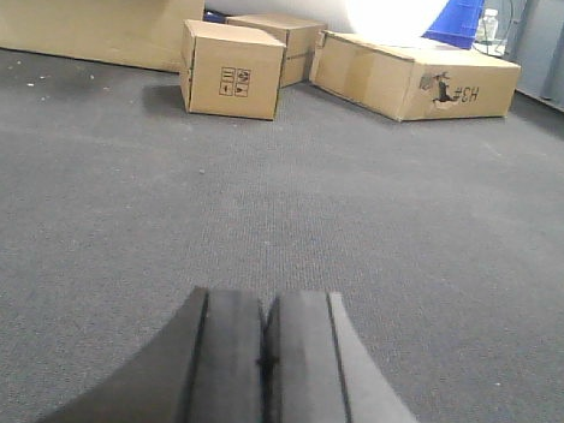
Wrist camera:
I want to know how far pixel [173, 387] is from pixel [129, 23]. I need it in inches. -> ~35.5in.
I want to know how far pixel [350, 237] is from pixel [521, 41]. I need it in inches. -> ~35.8in.
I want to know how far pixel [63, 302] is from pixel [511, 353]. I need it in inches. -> ~10.7in.
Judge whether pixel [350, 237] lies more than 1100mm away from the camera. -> No.
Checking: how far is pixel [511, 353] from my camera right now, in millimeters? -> ~377mm.
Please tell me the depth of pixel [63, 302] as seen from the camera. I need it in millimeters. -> ~343mm.
